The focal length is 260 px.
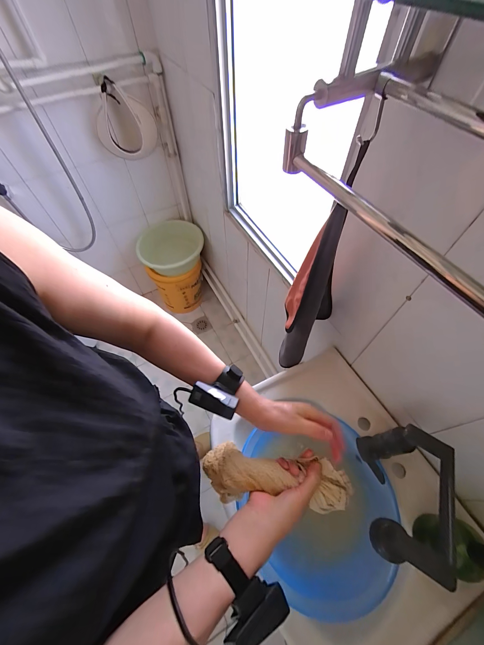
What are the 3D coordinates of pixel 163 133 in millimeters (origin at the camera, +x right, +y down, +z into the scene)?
(-326, -780, 1087)

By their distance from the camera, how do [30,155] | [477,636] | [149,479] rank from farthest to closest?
[30,155], [477,636], [149,479]

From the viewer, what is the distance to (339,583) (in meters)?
0.43

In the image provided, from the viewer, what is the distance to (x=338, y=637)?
0.45 meters

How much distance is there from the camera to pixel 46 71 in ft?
2.63

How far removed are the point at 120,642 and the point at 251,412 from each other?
0.863 feet

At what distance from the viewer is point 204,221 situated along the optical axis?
139.3cm

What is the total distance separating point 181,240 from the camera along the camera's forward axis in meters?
1.39

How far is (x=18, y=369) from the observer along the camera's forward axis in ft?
0.61

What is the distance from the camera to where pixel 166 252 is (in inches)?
53.37

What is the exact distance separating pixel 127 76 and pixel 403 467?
4.418ft

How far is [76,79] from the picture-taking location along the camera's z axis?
83.5 cm

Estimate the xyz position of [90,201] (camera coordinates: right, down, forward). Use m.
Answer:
(-0.695, -0.554, 1.207)

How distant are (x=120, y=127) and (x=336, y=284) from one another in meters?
0.97

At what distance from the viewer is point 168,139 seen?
1105mm

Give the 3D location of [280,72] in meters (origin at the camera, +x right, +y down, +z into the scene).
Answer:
(0.093, -0.609, 0.641)

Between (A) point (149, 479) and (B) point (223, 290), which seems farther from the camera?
(B) point (223, 290)

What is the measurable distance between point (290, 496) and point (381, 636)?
1.118 ft

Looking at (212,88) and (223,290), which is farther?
(223,290)

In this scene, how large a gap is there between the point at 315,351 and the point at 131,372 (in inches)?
20.37

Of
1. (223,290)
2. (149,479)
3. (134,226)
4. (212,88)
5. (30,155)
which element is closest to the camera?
(149,479)

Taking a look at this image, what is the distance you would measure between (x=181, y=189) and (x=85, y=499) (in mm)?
1373
